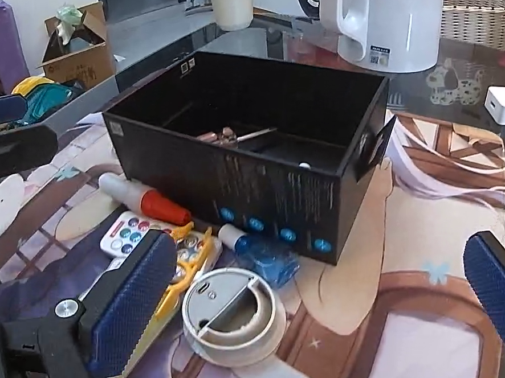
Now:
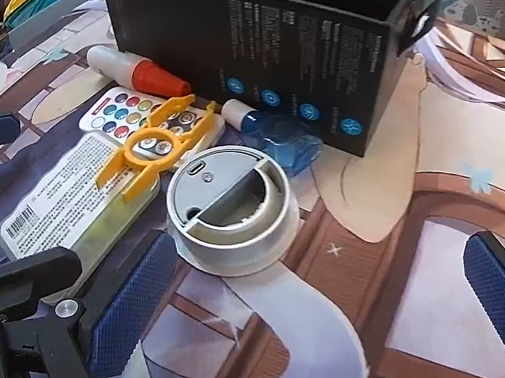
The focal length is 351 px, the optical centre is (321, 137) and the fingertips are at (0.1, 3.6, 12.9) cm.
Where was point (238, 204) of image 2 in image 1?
[237, 312]
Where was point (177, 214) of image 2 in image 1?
[191, 324]
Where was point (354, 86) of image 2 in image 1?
[319, 218]
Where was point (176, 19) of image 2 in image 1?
[173, 163]
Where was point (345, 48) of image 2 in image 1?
[308, 191]
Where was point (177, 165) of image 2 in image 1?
[189, 286]
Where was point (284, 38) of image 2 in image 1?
[260, 183]
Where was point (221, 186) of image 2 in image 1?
[223, 301]
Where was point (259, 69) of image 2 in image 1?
[244, 203]
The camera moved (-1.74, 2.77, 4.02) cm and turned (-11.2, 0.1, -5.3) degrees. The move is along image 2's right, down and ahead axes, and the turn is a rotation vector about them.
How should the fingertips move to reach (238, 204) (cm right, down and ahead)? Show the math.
Same point in image 1: (237, 312)
Lens distortion: too large to triangulate
Depth by eye ~ 13.2 cm
Right of the camera = (x - centre x) * depth / focal length = (238 - 321) * 13.2 / 351 = -3.1 cm
Down from the camera = (y - centre y) * depth / focal length = (204 - 137) * 13.2 / 351 = 2.5 cm
From the fingertips = (right, down, depth) - fingertips = (-3.1, 2.5, 13.2) - (0.1, 3.6, 12.9) = (-3.2, -1.1, 0.3) cm
Would the fingertips close on that exact spot? maybe
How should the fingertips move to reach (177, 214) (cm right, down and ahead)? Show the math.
Same point in image 1: (191, 324)
Lens distortion: too large to triangulate
Depth by eye ~ 12.5 cm
Right of the camera ~ -5.5 cm
Down from the camera ~ 3.0 cm
From the fingertips = (right, down, depth) - fingertips = (-5.5, 3.0, 12.5) - (0.1, 3.6, 12.9) = (-5.6, -0.6, -0.4) cm
Would the fingertips close on that exact spot? no
